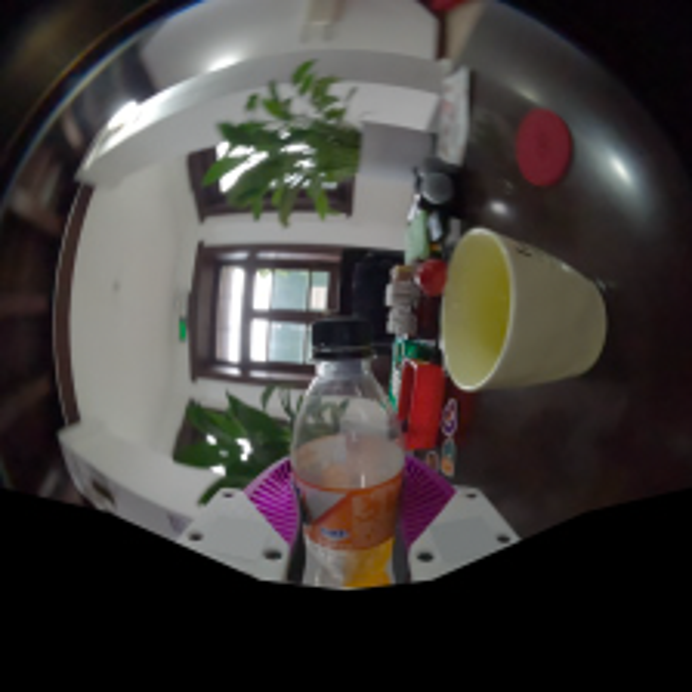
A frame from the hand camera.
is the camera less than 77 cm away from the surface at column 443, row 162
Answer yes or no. Yes.
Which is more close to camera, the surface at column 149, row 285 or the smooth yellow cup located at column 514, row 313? smooth yellow cup located at column 514, row 313
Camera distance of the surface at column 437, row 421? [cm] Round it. 40
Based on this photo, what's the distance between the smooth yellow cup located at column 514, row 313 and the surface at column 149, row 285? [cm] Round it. 374
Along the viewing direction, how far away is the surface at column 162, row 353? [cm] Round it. 314
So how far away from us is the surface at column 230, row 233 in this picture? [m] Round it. 3.26
